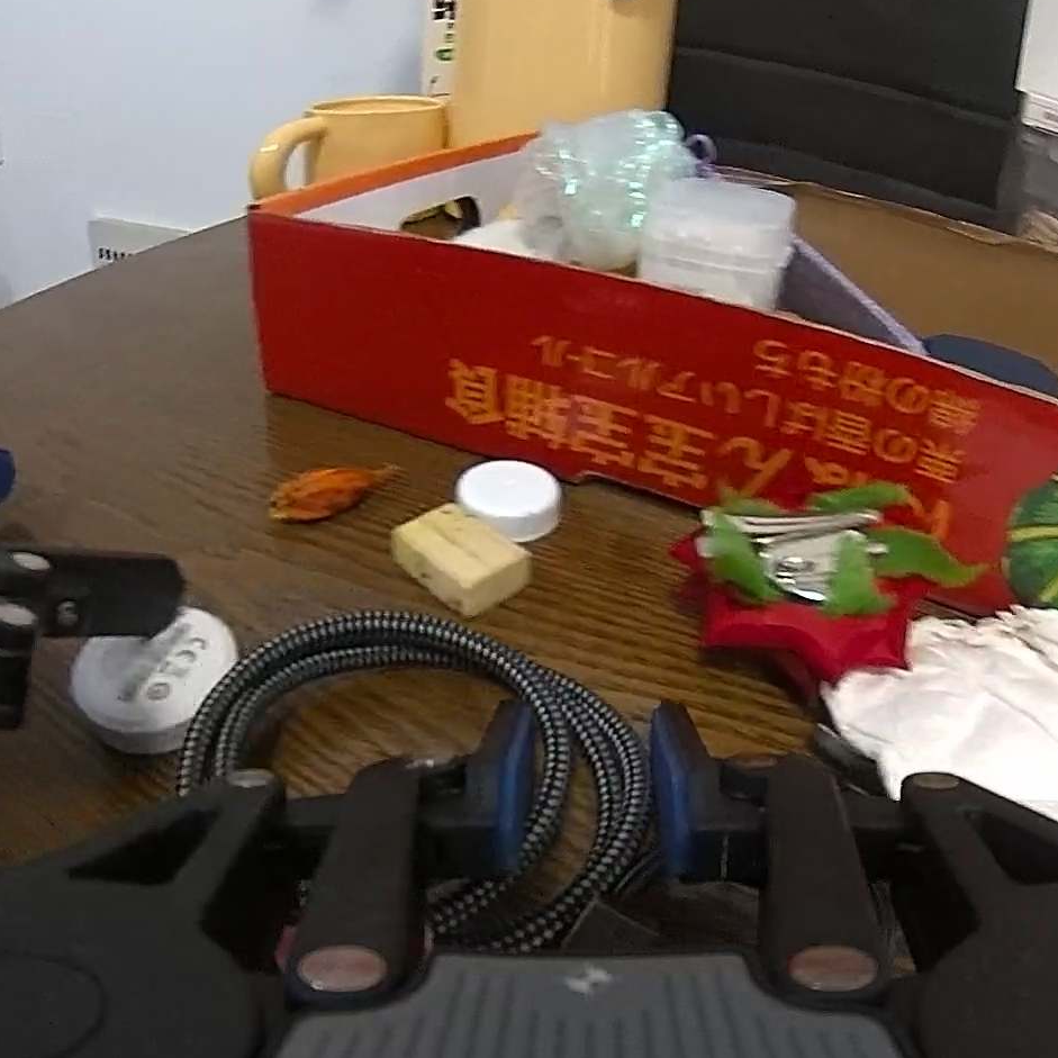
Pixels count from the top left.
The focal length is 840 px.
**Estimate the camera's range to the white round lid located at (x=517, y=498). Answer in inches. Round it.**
Close to 9 in.

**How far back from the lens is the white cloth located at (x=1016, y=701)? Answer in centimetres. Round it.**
I'd say 17 cm.

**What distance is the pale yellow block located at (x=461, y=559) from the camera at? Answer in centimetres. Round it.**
The depth is 21 cm.

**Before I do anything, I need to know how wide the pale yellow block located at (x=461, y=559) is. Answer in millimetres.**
My estimate is 23 mm.

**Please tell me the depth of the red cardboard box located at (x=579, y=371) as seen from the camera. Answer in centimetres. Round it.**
That's 24 cm.

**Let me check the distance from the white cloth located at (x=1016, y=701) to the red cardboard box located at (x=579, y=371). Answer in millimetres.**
approx 147 mm

